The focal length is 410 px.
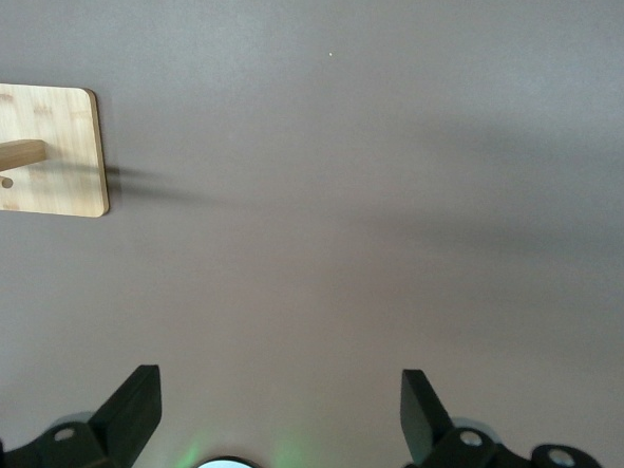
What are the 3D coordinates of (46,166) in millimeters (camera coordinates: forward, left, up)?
(510, 335, 85)

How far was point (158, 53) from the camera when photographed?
46.6 cm

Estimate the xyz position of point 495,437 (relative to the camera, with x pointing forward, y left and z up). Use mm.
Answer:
(620, -280, -311)

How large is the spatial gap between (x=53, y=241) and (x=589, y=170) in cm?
69.3

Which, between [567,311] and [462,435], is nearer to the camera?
[462,435]

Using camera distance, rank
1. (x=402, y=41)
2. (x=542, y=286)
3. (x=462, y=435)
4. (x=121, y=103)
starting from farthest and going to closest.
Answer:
1. (x=542, y=286)
2. (x=121, y=103)
3. (x=402, y=41)
4. (x=462, y=435)

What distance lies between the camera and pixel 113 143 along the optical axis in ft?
1.66

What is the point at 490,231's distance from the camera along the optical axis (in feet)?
1.68

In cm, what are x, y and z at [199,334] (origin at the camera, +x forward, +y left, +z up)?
(59.4, 16.5, -14.7)

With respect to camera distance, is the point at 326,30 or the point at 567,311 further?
the point at 567,311

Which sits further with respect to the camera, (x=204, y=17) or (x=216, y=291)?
(x=216, y=291)

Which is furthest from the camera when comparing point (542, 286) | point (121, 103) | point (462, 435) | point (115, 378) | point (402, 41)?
point (115, 378)

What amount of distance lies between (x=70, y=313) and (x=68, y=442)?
582 mm

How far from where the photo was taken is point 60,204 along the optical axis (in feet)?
1.73

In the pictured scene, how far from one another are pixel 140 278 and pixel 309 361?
0.27 meters

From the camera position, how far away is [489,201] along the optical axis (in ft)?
1.63

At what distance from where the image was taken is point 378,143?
0.48m

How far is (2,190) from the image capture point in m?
0.52

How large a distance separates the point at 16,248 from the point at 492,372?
2.284 ft

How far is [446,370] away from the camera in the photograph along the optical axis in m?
0.58

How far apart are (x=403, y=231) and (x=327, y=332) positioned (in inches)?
7.06

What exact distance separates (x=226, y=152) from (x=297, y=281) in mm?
192

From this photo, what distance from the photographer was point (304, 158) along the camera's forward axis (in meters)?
0.50
